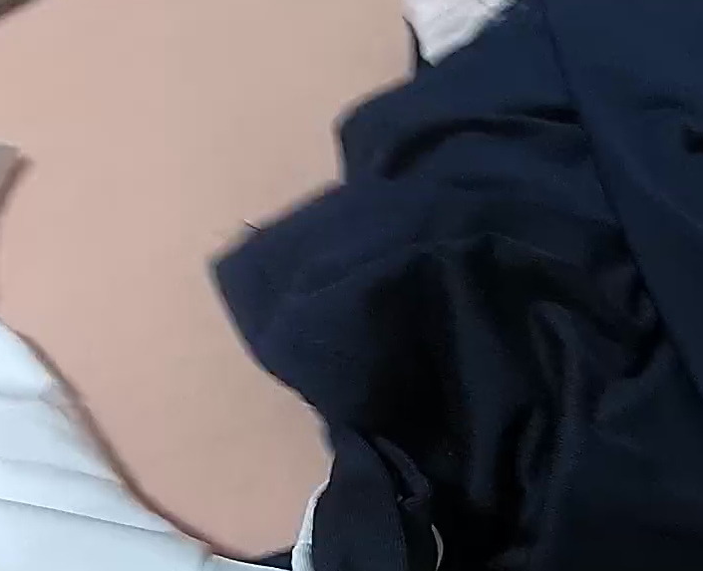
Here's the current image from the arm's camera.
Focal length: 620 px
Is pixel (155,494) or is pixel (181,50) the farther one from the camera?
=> Pixel (181,50).
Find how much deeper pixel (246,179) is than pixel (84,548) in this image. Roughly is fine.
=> 113 mm.
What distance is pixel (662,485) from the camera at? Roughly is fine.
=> 106 mm.
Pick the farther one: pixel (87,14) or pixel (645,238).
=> Pixel (87,14).
